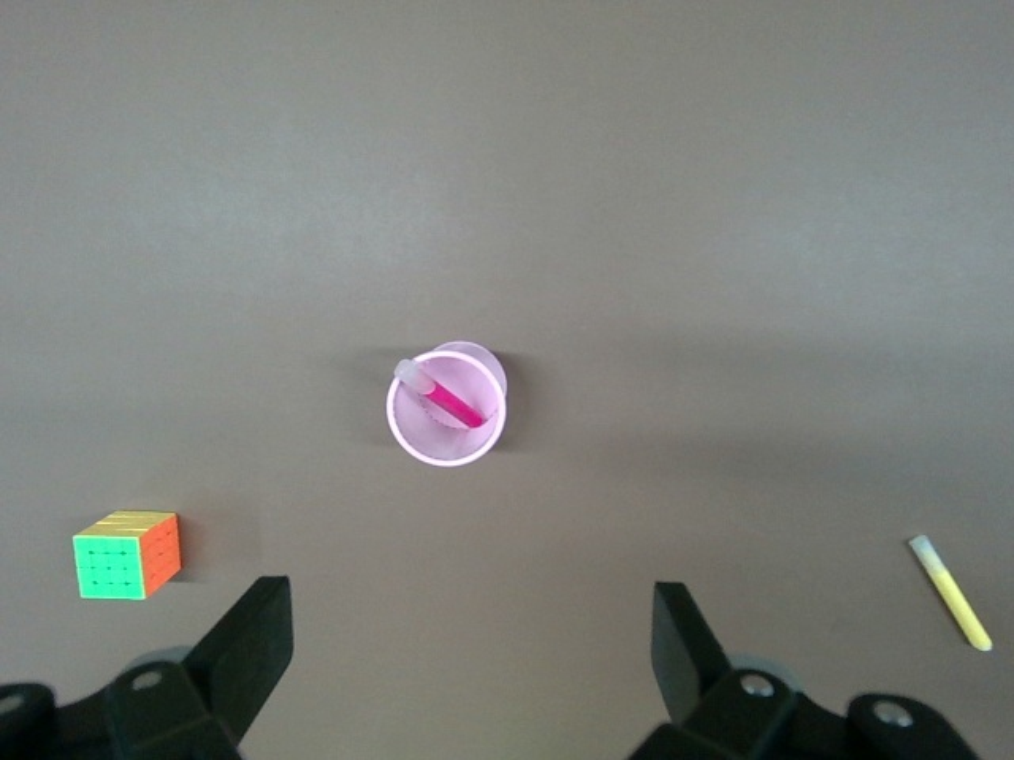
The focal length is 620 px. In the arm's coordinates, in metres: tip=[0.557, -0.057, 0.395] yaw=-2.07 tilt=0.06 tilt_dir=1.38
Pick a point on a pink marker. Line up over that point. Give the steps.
Pink marker: at (409, 372)
Where the gripper would land: (525, 408)
Gap right in the image ≈ -0.079 m
Gap up in the image ≈ 0.043 m
Image right, in the arm's axes = (cos(yaw), sin(yaw)) = (cos(-2.07), sin(-2.07)) = (-0.479, -0.878)
Image up, in the arm's axes = (-sin(yaw), cos(yaw)) = (0.878, -0.479)
Move = gap right × image right + gap up × image up = -0.079 × (-0.479, -0.878) + 0.043 × (0.878, -0.479) = (0.076, 0.049) m
Target = tip + move = (0.557, -0.057) + (0.076, 0.049) = (0.633, -0.008) m
Distance to move = √(0.076² + 0.049²) = 0.090 m
Already lined up (within 0.02 m)? 0.090 ≥ 0.02, so no
